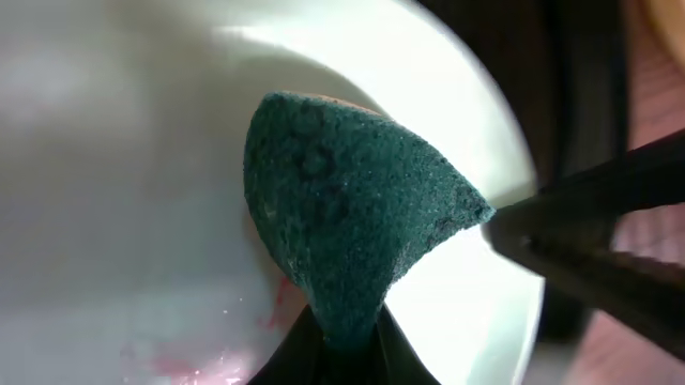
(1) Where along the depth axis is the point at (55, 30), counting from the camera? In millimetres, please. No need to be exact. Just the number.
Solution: 83
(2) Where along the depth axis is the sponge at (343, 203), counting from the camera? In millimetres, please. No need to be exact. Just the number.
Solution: 77
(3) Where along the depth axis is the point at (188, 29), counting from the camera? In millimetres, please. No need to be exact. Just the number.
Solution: 96
